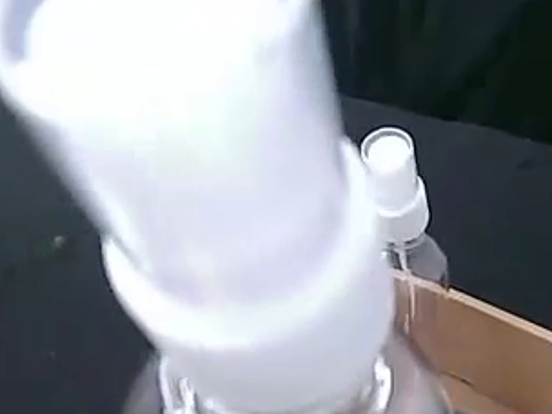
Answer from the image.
3D dist pixel column 498, row 347 to pixel column 498, row 287 = 67 millimeters
camera range to pixel column 514, row 207 = 439 millimeters
closer one (pixel column 498, row 347, pixel column 91, row 285) = pixel column 498, row 347
pixel column 527, row 344 distance from lens = 326 millimeters
pixel column 532, row 280 to pixel column 514, row 207 straight line = 53 millimeters
distance from camera to pixel column 498, row 287 = 400 millimeters
measured depth of pixel column 373, row 19 = 743 millimeters
